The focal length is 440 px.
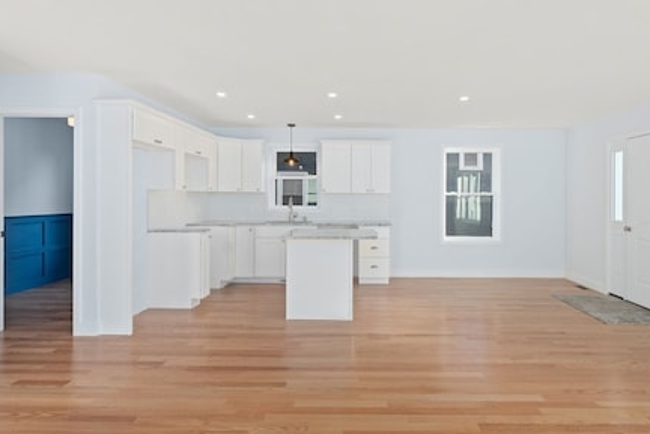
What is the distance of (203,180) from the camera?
20.4 ft

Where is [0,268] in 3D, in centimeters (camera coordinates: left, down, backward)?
(302, 48, -427)

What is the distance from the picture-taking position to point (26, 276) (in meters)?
6.19

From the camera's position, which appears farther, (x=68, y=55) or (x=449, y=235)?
(x=449, y=235)

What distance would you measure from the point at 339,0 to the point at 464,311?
3640mm

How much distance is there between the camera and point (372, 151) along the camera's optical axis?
22.3ft

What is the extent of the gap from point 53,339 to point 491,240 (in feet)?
19.6

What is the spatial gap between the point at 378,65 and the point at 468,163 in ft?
13.0

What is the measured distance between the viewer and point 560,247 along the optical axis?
6.92 metres

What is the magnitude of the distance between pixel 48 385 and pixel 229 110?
12.2ft

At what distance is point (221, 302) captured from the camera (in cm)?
547

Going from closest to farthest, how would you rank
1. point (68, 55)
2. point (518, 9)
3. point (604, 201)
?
point (518, 9), point (68, 55), point (604, 201)

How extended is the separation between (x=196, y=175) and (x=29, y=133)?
2.34 meters

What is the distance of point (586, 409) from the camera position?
2.55 metres

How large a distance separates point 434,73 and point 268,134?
149 inches

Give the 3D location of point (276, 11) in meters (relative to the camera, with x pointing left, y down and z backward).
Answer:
(0.29, -1.24, -2.65)

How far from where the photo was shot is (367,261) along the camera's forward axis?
6.55 meters

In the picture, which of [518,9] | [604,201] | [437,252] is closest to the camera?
[518,9]

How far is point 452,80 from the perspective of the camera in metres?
4.12

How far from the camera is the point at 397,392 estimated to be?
2817 millimetres

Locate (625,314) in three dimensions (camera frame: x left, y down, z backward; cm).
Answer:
(-329, 106, -468)

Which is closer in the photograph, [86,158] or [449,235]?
[86,158]

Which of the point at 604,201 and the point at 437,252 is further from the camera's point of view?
the point at 437,252
